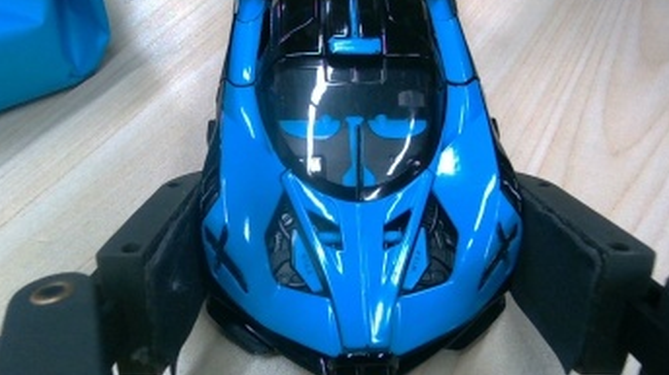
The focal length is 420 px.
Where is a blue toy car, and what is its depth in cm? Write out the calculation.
Pixel: (362, 201)
Edge pixels: (207, 160), (506, 160)
Apparent span = 506 − 207 = 299 px
Actual span ≈ 6.0 cm
Depth = focal length × actual span ÷ apparent span = 420 × 6.0 ÷ 299 = 8.4 cm
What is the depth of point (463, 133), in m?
0.086
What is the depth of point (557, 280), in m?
0.070
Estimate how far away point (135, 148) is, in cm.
12.0
